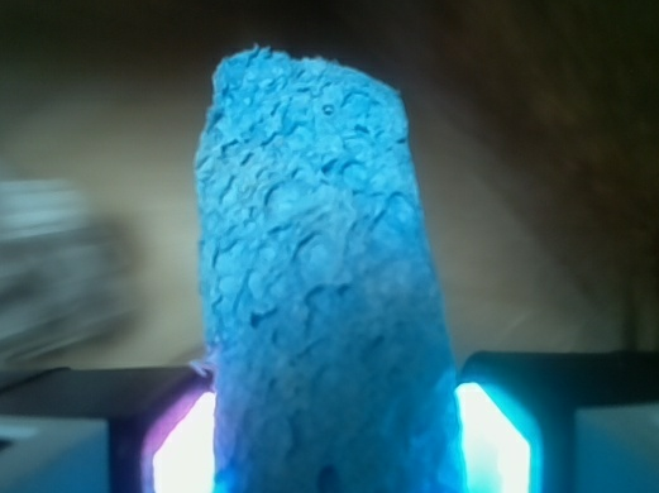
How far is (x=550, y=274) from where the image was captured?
0.109 meters

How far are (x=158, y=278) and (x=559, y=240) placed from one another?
0.107 meters

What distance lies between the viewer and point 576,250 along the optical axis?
0.359 feet

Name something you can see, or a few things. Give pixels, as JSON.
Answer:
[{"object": "blue sponge", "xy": [319, 302]}]

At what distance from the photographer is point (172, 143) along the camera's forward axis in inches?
4.42

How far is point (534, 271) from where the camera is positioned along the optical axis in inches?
4.30

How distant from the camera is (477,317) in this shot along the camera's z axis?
10.7cm

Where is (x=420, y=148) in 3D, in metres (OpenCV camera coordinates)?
(0.024, -0.025, 0.108)

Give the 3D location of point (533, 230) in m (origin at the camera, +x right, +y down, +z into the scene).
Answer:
(0.054, -0.004, 0.110)

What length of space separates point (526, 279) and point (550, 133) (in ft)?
0.130

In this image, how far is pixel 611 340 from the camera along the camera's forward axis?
0.356 ft

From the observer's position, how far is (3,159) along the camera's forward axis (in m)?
0.103

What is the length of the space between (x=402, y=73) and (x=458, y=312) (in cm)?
6.3

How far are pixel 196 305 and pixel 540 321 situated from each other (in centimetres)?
9.0

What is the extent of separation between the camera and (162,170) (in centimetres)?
11.2
